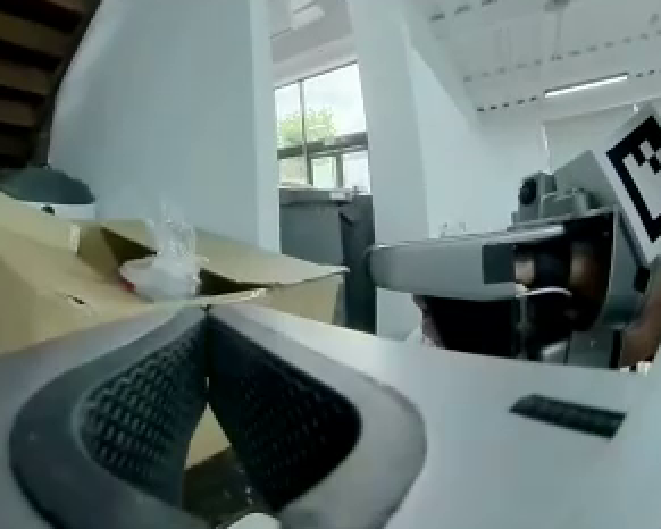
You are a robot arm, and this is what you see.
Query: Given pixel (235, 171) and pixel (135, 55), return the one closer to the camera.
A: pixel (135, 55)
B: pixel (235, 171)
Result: B
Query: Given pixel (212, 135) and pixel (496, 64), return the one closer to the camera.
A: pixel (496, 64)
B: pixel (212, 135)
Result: B
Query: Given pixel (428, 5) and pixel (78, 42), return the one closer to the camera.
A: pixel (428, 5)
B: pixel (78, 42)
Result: B
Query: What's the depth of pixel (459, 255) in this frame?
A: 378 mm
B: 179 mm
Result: B
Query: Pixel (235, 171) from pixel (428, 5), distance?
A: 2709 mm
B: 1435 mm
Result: A
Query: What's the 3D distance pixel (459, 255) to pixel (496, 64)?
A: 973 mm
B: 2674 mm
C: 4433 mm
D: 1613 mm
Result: C
